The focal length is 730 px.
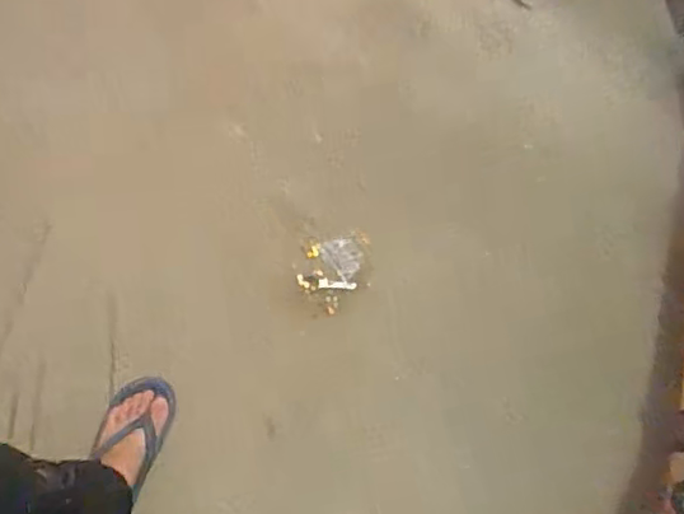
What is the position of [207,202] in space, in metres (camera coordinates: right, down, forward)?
(-0.245, -0.099, 1.326)

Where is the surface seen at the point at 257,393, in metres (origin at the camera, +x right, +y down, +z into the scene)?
(-0.152, 0.246, 1.307)

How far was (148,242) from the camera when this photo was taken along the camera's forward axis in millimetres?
1296

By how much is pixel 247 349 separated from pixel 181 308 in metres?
0.14

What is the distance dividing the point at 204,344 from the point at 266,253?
0.20 metres

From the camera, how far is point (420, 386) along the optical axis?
51.84 inches

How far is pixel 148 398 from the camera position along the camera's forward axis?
1138 mm

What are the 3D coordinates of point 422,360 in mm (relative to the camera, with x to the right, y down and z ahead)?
(147, 189, 1324)

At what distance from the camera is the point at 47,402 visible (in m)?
1.23

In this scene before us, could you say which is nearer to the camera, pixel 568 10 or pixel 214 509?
pixel 214 509

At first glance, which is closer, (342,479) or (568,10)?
(342,479)

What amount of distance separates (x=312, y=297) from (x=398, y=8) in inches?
24.84

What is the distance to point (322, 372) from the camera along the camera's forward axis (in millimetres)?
1312

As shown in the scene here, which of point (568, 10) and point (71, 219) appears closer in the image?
point (71, 219)

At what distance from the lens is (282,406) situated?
1.31 m

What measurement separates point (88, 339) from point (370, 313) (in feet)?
1.63

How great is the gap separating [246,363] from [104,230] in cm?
34.4

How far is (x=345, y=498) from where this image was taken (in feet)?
4.29

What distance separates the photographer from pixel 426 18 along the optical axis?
147.8cm

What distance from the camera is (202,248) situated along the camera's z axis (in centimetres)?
130.0

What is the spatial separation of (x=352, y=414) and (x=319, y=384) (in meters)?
0.08
